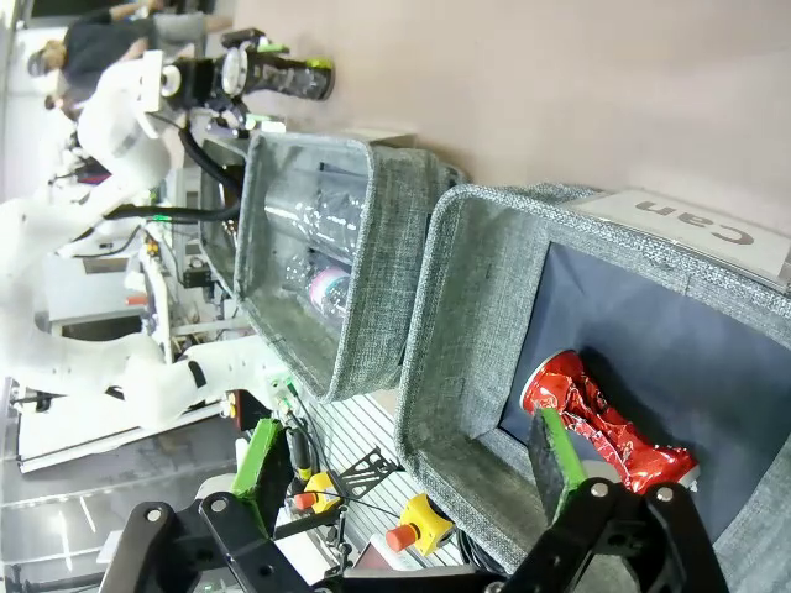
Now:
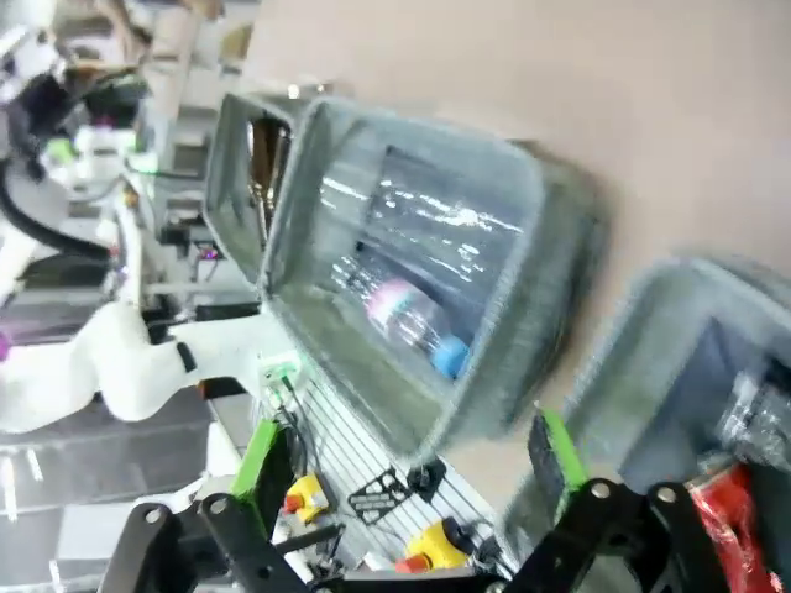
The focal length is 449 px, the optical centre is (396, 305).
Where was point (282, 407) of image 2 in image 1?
[290, 412]
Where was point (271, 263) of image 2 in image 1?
[241, 273]
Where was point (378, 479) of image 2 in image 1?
[366, 458]
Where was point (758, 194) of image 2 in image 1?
[578, 127]
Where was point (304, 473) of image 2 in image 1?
[316, 472]
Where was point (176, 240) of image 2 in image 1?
[199, 282]
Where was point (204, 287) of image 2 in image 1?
[231, 323]
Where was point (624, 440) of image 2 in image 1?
[508, 368]
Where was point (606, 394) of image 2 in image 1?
[480, 328]
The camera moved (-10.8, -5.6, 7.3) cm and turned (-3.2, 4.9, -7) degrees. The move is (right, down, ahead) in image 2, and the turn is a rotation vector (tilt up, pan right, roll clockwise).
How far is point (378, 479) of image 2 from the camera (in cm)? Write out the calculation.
Same point in image 1: (366, 458)
Lens distortion: too large to triangulate
Depth ≈ 61.2 cm
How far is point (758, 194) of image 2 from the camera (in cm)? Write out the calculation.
Same point in image 1: (578, 127)
Lens distortion: too large to triangulate
Depth ≈ 20.8 cm
